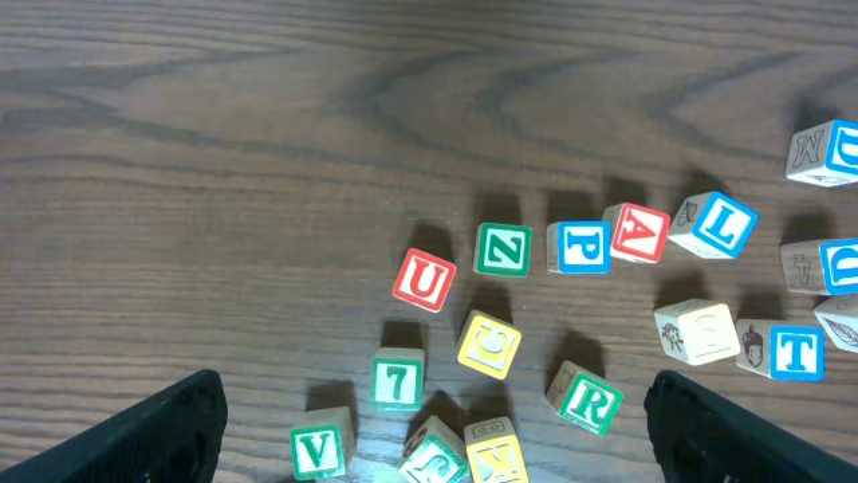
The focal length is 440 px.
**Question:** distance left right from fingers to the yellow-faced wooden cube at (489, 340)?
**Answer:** 3.4 centimetres to the right or so.

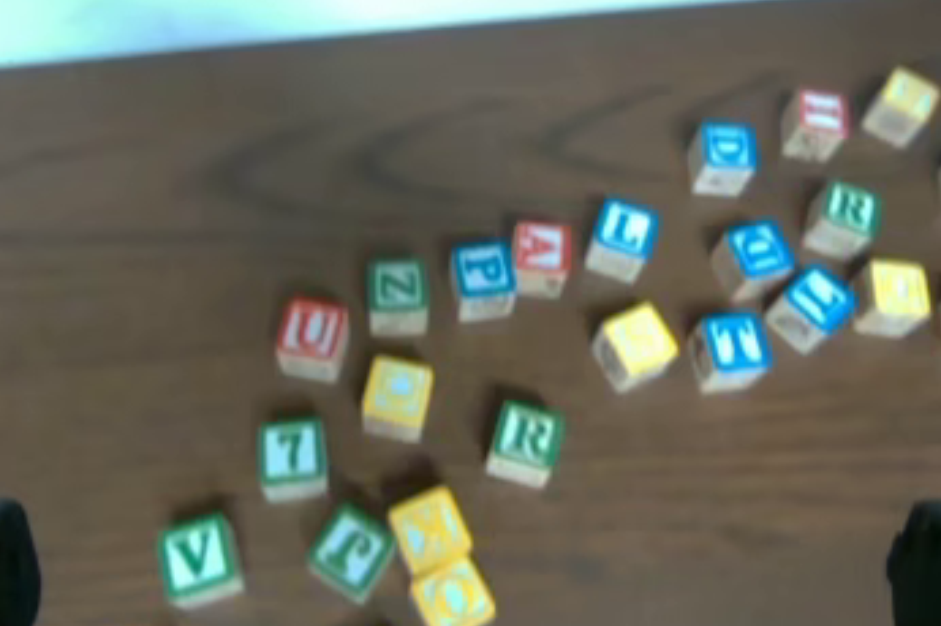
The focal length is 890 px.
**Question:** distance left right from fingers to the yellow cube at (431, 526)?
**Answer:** 1.2 centimetres to the left or so.

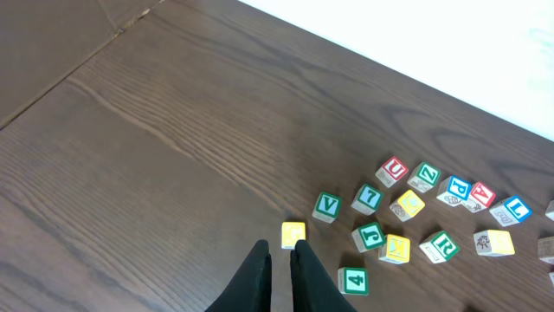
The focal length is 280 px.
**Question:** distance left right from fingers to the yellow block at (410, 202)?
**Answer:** 18.6 centimetres to the right or so.

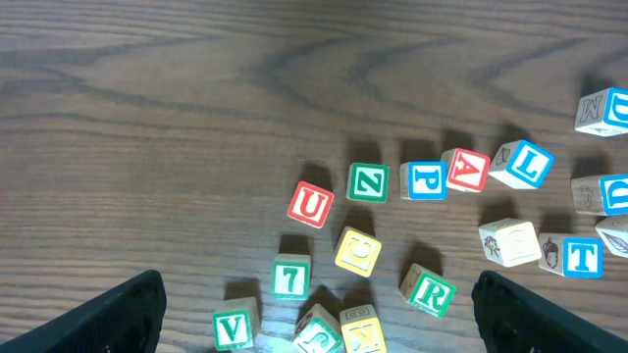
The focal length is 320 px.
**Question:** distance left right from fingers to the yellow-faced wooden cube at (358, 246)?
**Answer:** 3.4 centimetres to the right or so.

